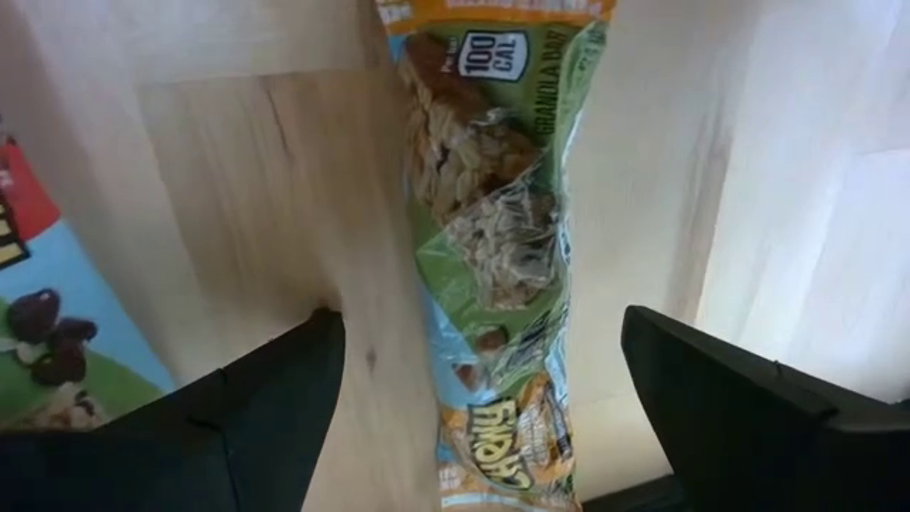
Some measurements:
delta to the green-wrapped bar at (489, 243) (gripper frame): Left by 4 millimeters, then up by 27 millimeters, then back by 14 millimeters
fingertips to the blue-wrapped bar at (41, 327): 84 millimeters
